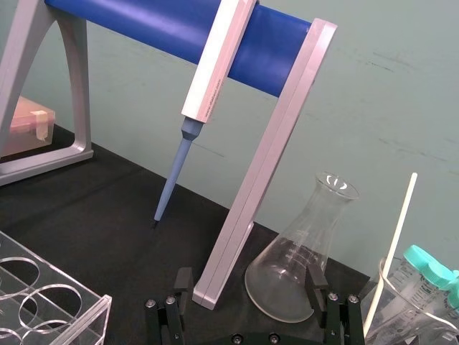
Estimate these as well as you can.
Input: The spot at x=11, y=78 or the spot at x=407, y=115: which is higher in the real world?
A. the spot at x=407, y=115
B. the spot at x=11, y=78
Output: A
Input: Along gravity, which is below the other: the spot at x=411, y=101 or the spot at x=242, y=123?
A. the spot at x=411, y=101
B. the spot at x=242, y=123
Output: B
